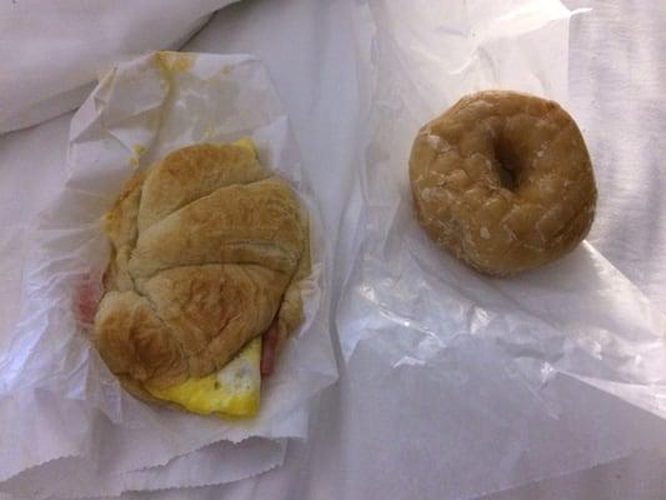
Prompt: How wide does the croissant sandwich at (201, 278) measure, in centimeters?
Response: 9.2 centimeters.

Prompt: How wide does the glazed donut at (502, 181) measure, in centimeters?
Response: 8.9 centimeters.

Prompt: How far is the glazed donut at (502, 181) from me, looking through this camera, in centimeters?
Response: 52.6 centimeters.

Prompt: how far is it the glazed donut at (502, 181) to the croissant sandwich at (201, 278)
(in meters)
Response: 0.158 meters.

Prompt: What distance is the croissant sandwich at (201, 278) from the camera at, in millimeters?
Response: 488 millimeters.

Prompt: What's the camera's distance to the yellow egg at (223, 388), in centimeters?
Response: 48.0 centimeters.

